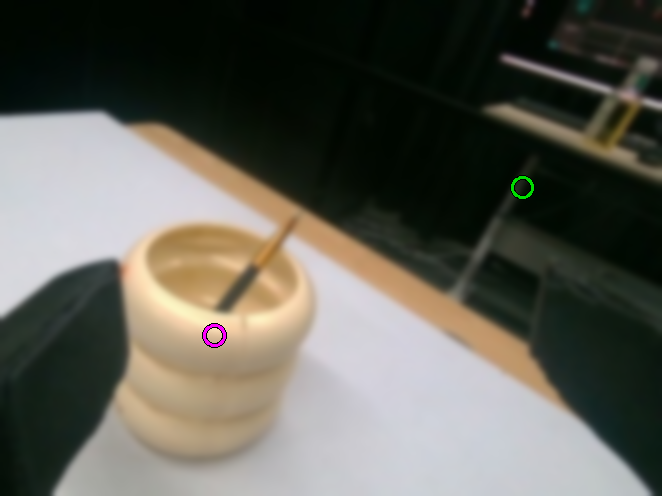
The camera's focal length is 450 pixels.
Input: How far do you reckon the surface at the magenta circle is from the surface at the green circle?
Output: 153.1 cm.
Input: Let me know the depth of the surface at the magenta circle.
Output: 19.2 cm.
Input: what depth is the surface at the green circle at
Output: 154.4 cm.
